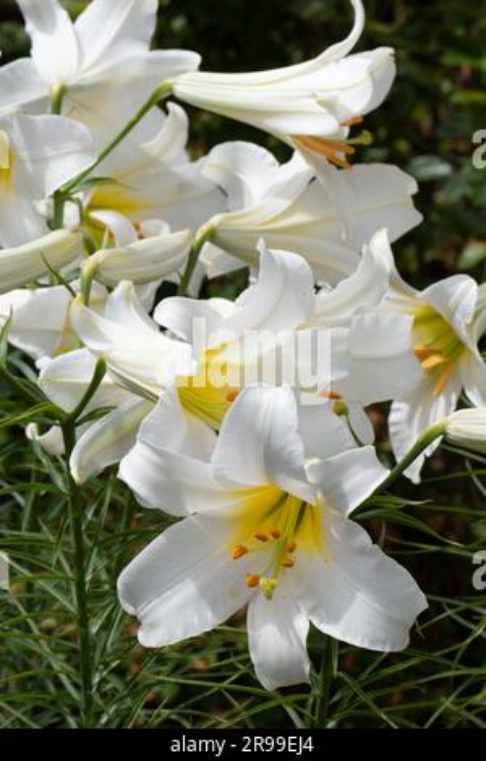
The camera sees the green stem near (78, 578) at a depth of 109.3 cm.
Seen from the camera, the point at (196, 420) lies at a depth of 105.1 cm.
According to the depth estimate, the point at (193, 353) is 103.2 cm from the camera.
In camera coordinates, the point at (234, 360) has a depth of 104.6 cm.
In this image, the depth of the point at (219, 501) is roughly 103.0 cm.
